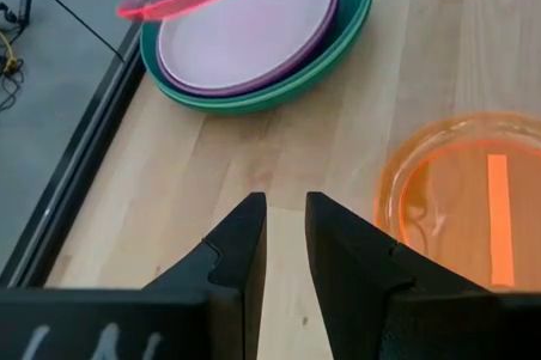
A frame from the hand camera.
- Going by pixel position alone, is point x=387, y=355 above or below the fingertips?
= Below
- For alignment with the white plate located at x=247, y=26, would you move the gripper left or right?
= left
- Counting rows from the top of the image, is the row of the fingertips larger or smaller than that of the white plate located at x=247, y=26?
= Larger
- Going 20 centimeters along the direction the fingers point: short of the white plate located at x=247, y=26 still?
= Yes
